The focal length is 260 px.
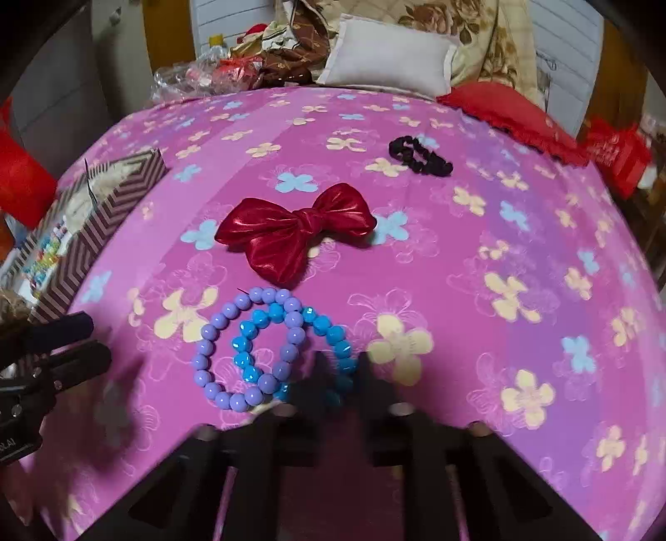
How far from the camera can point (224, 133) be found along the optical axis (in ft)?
1.006

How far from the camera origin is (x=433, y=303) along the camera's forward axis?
15.1 cm

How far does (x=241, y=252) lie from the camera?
0.172m

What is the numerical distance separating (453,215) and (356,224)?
0.101 meters

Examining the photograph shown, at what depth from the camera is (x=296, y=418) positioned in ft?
0.247

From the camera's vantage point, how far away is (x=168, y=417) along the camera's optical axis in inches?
4.29

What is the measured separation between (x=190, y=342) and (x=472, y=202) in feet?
0.856

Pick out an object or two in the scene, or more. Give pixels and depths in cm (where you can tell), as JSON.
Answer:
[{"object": "red satin bow", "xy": [287, 232], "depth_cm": 15.9}, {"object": "blue bead bracelet", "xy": [249, 328]}, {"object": "black scrunchie", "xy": [418, 156], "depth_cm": 25.2}, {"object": "chevron-patterned box", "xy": [104, 232]}, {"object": "purple bead bracelet", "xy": [204, 362]}]

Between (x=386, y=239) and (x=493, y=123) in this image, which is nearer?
(x=386, y=239)

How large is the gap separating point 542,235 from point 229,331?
0.291 metres

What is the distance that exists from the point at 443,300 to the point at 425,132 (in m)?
0.299

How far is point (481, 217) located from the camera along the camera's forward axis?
20.0 centimetres

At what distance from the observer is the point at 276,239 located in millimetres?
157

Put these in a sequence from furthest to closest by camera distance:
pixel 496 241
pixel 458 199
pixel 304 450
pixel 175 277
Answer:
1. pixel 458 199
2. pixel 496 241
3. pixel 175 277
4. pixel 304 450

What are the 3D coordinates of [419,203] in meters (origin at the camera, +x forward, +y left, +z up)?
(0.205, -0.073, 0.080)

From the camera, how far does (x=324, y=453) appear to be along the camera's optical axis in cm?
10.5

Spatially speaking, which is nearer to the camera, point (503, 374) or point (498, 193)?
point (503, 374)

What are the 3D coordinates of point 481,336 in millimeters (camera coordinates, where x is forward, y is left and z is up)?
(138, -90, -25)
